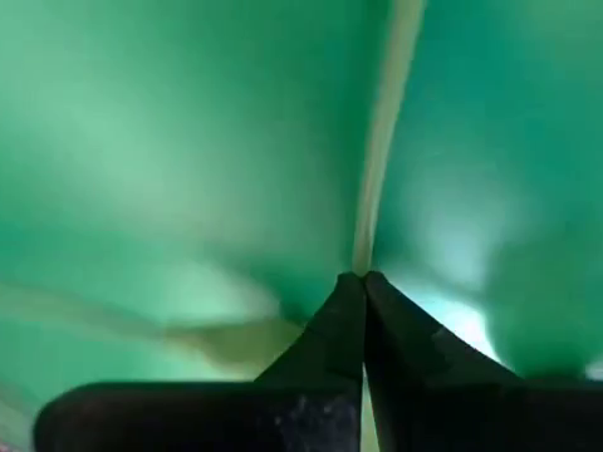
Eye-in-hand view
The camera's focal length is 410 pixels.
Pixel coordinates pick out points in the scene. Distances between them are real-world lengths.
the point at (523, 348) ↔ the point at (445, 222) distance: 6 centimetres
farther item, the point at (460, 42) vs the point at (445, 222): The point at (445, 222)
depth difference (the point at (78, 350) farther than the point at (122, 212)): 6 centimetres
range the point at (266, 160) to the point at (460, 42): 5 centimetres
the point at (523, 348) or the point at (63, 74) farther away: The point at (523, 348)
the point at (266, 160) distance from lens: 10 centimetres
